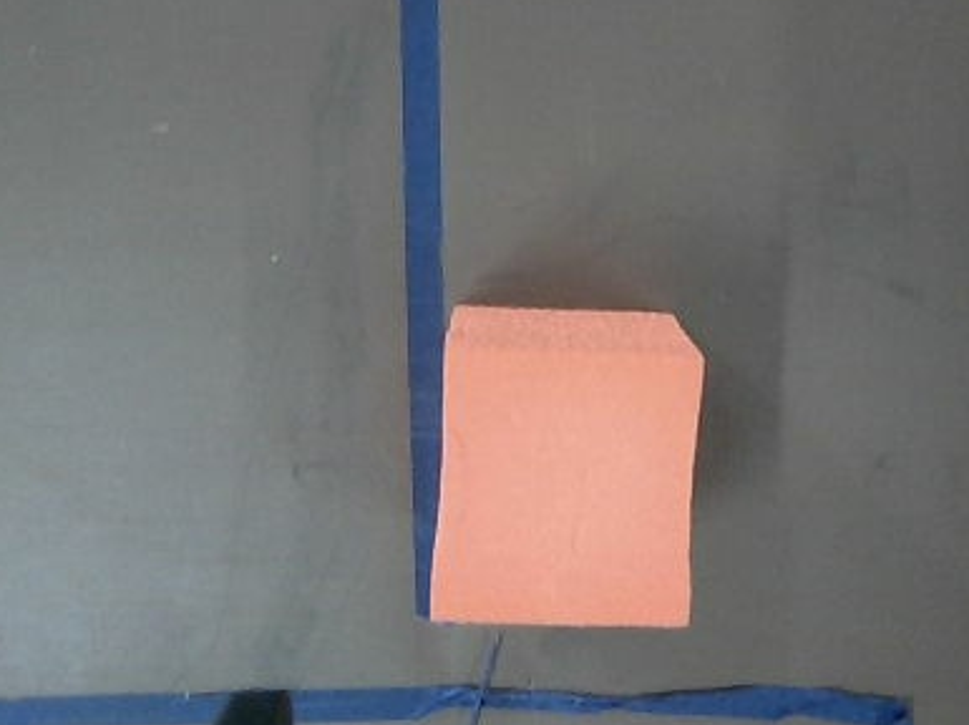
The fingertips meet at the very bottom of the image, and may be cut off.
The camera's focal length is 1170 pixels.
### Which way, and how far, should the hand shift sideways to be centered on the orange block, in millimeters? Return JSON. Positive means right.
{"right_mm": -10}

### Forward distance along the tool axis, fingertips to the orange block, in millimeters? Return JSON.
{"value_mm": 100}

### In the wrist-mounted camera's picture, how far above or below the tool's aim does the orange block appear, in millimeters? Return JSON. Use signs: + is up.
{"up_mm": 22}

